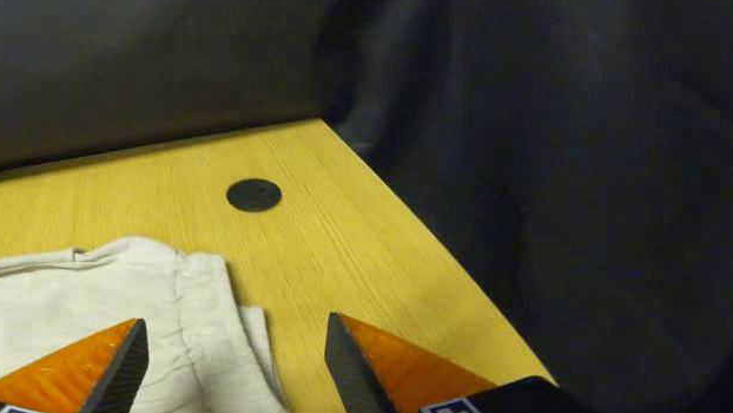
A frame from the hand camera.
estimated depth of pixel 81,97:
11 in
range to pixel 450,397:
4 in
farther object (pixel 166,34 | pixel 58,313):
pixel 166,34
straight-line distance pixel 400,255 to pixel 450,397:
9 in
